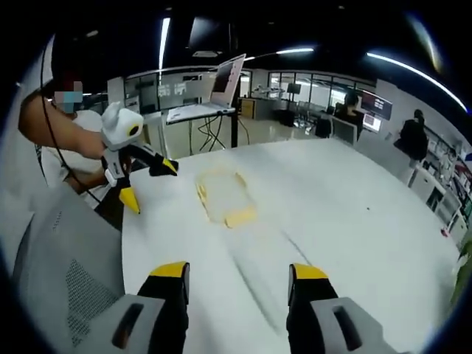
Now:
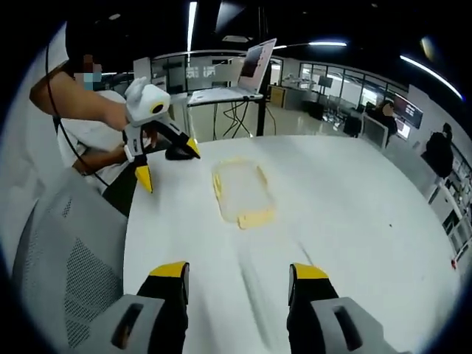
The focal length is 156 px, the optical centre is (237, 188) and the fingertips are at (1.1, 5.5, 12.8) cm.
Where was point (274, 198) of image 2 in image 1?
[255, 199]
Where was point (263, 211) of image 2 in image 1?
[247, 211]
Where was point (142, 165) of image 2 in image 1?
[126, 187]
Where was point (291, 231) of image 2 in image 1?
[276, 225]
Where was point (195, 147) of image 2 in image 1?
[172, 166]
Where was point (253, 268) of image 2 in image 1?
[246, 261]
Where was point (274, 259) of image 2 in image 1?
[265, 250]
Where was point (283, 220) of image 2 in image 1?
[267, 217]
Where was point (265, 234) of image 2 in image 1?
[252, 230]
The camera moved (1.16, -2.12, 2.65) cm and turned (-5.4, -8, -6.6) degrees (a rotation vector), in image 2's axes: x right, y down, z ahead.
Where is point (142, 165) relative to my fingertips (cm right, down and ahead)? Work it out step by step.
In image 1: (126, 187)
Lens distortion: too large to triangulate
Depth ≈ 23.2 cm
Right of the camera ≈ -16.4 cm
Down from the camera ≈ -4.0 cm
From the fingertips = (right, down, depth) − fingertips = (-16.4, -4.0, 23.2) − (1.1, 5.5, 12.8) = (-17.5, -9.5, 10.4) cm
Would closing now pinch that exact spot? no
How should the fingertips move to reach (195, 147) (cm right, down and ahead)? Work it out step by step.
In image 1: (172, 166)
Lens distortion: too large to triangulate
Depth ≈ 31.2 cm
Right of the camera ≈ -8.8 cm
Down from the camera ≈ -8.6 cm
From the fingertips = (right, down, depth) − fingertips = (-8.8, -8.6, 31.2) − (1.1, 5.5, 12.8) = (-9.9, -14.1, 18.4) cm
Would closing now pinch that exact spot? no
